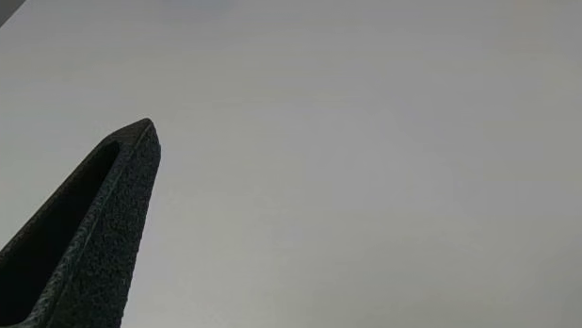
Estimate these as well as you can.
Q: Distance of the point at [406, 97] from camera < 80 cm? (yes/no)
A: Yes
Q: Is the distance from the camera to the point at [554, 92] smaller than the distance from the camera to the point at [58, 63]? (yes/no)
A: Yes
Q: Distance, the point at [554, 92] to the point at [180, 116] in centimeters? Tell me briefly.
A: The distance separating the point at [554, 92] and the point at [180, 116] is roughly 22.2 cm.
